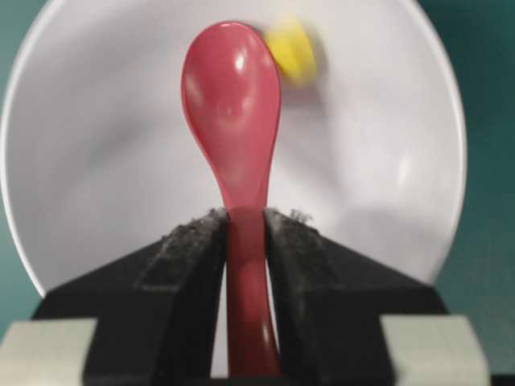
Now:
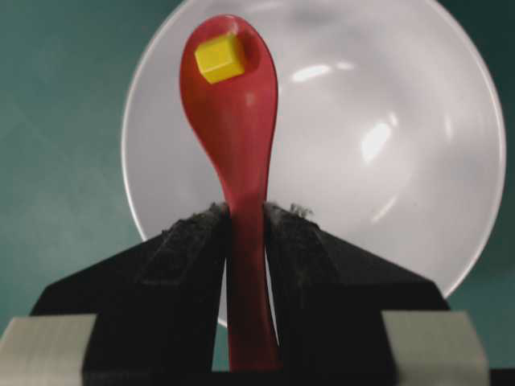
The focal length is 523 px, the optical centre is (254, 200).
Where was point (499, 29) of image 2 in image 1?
[470, 74]
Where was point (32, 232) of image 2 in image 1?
out of view
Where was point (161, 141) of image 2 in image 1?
[62, 86]
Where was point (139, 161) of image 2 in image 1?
[27, 101]
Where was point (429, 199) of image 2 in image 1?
[357, 237]
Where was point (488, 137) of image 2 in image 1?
[447, 185]
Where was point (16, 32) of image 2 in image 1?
out of view
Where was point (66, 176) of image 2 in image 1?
out of view
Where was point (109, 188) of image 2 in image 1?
out of view
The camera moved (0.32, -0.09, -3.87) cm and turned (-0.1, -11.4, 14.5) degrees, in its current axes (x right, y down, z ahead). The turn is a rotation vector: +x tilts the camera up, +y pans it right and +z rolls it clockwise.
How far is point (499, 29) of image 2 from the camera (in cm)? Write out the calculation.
Same point in image 1: (470, 74)
Lens distortion: small
With the camera's turn undone = (470, 74) rotated by (0.1, 11.4, -14.5) degrees = (559, -10)
Disparity in x = 559 - 499 = 60 px
Pixels from centre = 559 - 254 = 305 px
Depth = (focal length × move right - pixels from centre × move ahead) / disparity = (523 × 0.32 - 305 × (-3.87)) / 60 = (167.36 - (-1180.35)) / 60 = 1347.71 / 60 = 22.5 cm
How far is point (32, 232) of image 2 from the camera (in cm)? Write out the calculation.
Same point in image 1: out of view, so can't triangulate
Depth ≈ 33.9 cm
